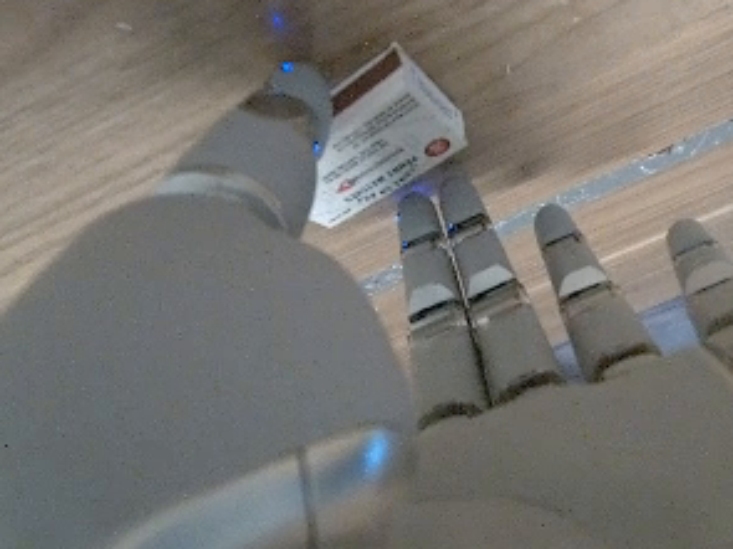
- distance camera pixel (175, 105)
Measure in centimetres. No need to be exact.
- 14 cm
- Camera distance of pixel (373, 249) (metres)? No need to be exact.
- 0.23 m
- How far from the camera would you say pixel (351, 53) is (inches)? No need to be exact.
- 5 in
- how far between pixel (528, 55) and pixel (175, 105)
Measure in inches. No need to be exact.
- 4 in
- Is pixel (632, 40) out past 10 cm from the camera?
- yes
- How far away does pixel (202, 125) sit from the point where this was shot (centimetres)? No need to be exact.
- 15 cm
